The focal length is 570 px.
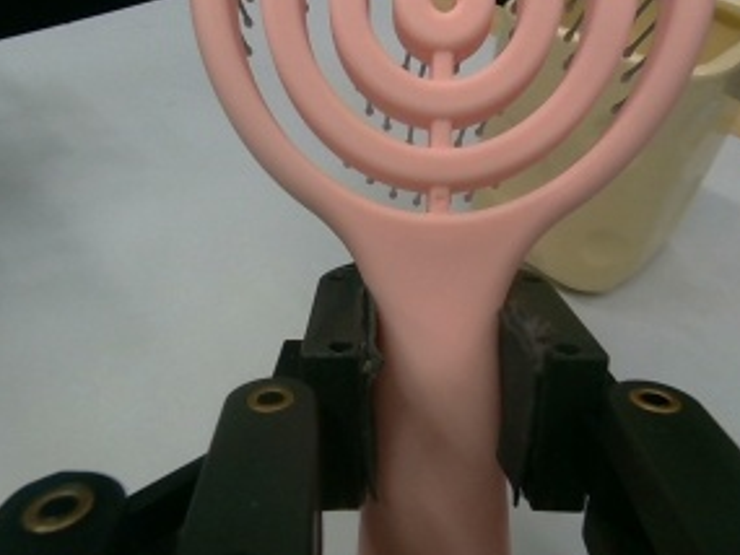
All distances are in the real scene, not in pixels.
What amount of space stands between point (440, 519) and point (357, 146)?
5.1 cm

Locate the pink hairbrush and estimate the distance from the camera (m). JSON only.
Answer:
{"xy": [447, 128], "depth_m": 0.071}

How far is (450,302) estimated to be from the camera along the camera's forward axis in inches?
2.91

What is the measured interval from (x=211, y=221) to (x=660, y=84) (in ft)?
0.831

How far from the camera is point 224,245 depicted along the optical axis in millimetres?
281

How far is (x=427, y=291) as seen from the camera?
2.90 inches

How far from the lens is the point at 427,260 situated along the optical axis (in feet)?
0.241

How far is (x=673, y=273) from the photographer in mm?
269

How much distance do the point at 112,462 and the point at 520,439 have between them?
179 millimetres

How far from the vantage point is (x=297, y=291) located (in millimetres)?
260

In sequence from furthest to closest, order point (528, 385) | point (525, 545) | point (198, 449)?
point (198, 449)
point (525, 545)
point (528, 385)

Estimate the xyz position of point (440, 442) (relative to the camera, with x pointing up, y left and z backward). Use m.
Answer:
(-0.022, -0.009, -0.075)

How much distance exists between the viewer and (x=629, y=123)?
0.230 ft

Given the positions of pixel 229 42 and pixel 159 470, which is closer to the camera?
pixel 229 42

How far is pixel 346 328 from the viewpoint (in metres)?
0.069

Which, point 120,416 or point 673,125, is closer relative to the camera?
point 673,125

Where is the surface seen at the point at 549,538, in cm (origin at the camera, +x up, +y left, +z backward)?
(-8.6, -5.9, -18.4)
